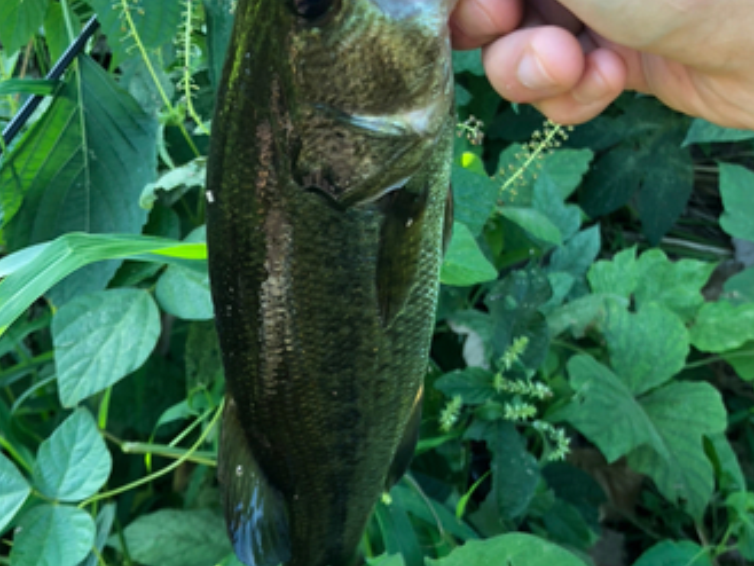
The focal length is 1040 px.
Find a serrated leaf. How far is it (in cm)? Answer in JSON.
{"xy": [81, 168], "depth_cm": 45.1}
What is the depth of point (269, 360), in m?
0.364
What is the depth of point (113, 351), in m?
0.417
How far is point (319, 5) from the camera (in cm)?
31.7
